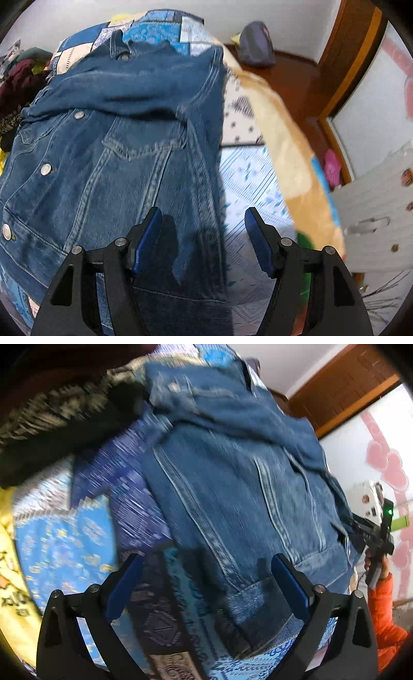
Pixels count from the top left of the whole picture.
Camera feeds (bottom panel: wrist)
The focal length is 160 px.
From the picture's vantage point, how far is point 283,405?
5.178 ft

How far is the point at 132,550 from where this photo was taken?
14.4 cm

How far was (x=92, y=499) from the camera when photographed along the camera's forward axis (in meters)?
0.16

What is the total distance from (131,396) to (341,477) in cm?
134.2

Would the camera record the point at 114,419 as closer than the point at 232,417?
Yes

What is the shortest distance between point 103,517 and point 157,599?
106 mm

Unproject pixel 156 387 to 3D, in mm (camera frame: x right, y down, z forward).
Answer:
(-72, -176, 167)

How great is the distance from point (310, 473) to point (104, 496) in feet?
1.29

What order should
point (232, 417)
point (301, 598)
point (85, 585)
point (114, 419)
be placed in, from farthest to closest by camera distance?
point (232, 417) → point (114, 419) → point (85, 585) → point (301, 598)

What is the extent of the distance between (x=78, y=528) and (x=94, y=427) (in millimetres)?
129

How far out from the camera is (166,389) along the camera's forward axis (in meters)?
0.16

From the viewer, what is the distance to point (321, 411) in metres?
1.22

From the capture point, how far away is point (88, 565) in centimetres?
13.2

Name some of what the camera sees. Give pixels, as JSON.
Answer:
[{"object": "denim jacket", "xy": [232, 478]}]

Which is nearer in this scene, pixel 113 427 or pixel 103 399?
pixel 103 399

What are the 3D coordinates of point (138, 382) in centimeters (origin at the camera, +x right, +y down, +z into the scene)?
(-11.8, -22.1, 18.7)

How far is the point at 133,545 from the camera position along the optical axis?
146 mm

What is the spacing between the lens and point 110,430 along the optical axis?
0.16 metres
